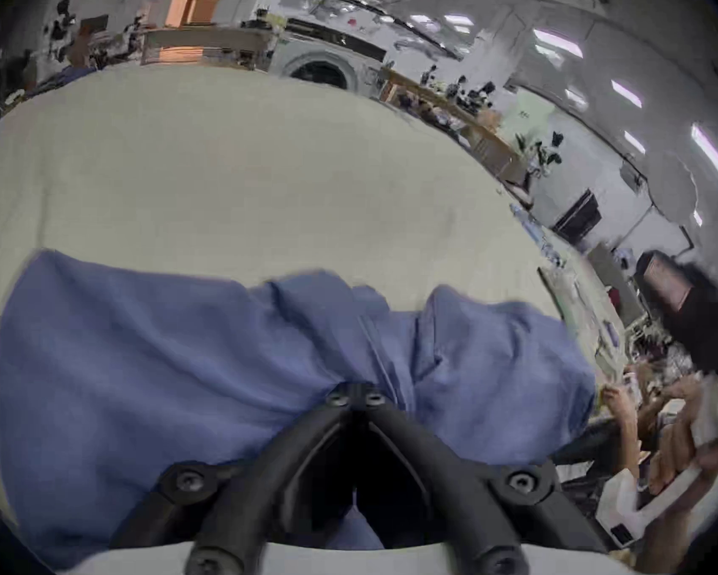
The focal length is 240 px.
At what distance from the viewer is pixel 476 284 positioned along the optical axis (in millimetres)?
263

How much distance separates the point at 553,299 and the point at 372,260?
42.2 centimetres

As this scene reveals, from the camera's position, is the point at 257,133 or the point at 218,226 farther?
the point at 257,133

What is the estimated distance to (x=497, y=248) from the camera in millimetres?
366

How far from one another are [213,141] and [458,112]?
5.486 feet

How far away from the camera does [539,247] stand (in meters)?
0.557

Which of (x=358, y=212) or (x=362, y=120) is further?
(x=362, y=120)

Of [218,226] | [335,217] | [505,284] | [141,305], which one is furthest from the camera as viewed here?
[505,284]

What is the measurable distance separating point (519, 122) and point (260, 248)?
215.57 inches

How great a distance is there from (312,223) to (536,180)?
14.669 ft

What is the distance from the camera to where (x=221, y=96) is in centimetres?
31.1

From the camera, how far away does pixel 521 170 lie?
3036 mm

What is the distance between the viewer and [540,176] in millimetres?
2846

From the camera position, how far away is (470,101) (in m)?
3.015

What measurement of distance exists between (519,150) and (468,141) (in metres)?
0.959

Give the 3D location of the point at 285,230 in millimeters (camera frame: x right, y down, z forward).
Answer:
(-59, -45, 182)

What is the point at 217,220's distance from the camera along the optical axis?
157 millimetres

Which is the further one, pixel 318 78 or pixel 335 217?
pixel 318 78

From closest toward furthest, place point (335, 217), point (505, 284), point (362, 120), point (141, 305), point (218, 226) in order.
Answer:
point (141, 305) < point (218, 226) < point (335, 217) < point (505, 284) < point (362, 120)

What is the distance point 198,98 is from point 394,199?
1.317ft

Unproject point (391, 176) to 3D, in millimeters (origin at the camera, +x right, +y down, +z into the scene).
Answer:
(50, -168, 337)

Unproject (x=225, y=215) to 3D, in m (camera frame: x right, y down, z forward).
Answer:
(-0.104, -0.055, 0.163)

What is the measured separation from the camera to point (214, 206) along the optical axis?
16.3 centimetres
